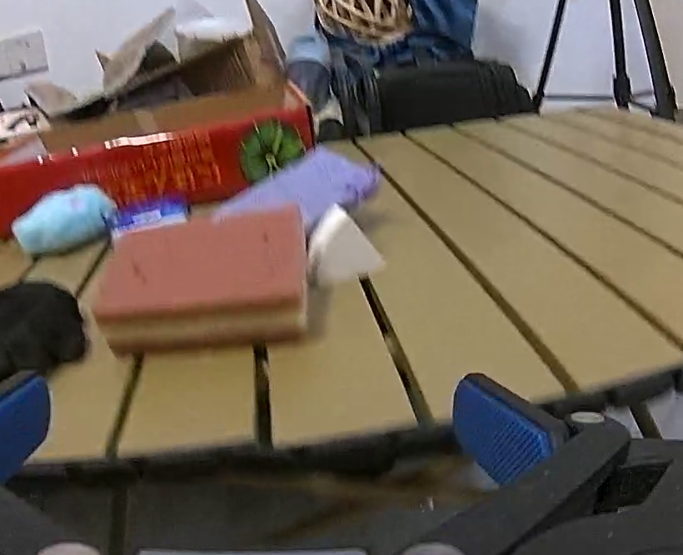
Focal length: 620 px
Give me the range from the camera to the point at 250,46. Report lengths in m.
0.851
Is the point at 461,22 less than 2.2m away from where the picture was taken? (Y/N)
Y.
